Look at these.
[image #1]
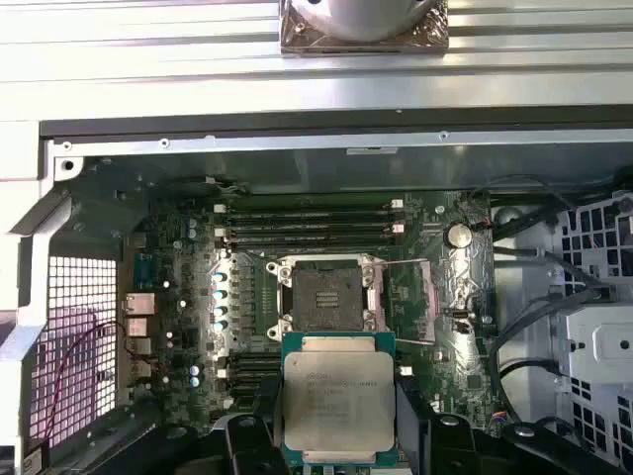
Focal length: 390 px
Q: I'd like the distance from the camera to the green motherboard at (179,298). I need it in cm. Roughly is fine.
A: 34
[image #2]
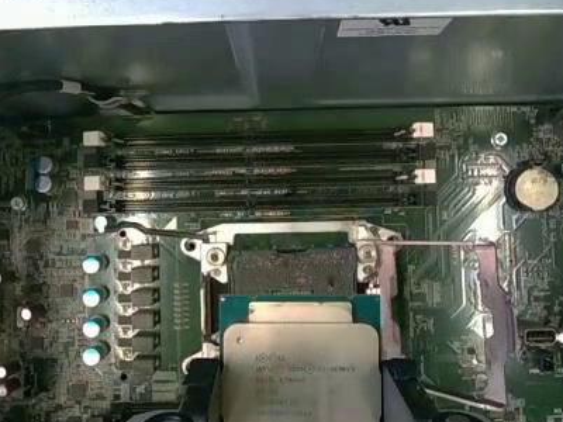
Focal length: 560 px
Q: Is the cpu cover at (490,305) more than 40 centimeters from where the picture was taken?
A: No
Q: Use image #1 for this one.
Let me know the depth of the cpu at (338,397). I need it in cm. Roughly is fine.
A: 15
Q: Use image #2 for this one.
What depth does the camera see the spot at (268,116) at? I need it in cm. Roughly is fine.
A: 26
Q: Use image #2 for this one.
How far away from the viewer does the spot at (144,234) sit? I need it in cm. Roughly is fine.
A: 26
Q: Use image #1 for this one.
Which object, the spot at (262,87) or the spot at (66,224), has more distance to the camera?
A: spot at (262,87)
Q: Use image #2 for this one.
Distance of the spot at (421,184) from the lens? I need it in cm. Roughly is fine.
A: 25
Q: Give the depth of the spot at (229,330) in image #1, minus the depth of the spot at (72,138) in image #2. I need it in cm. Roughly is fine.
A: 7
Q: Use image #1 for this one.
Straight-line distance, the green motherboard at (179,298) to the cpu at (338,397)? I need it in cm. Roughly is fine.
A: 22
